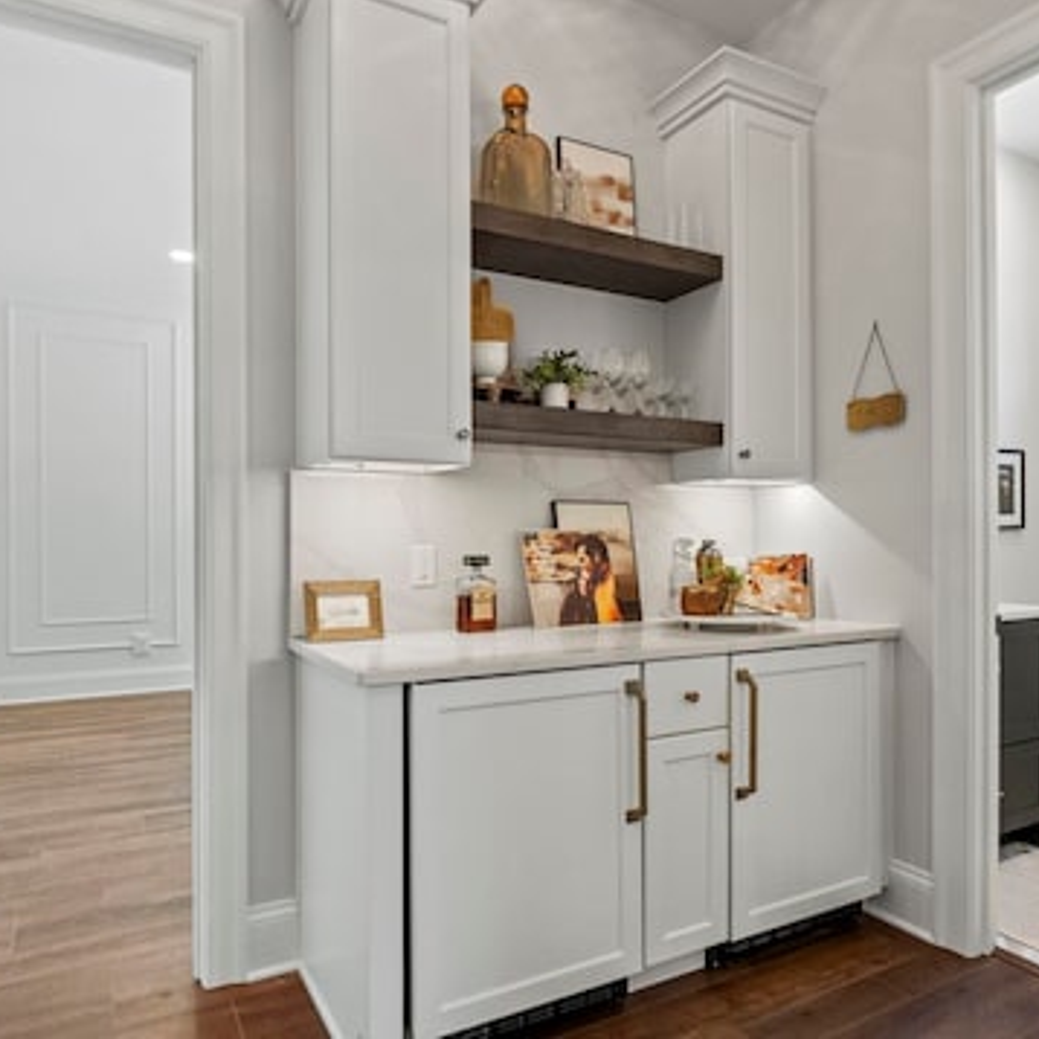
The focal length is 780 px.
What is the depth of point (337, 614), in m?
2.076
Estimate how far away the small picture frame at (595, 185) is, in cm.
255.3
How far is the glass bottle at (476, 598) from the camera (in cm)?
222.5
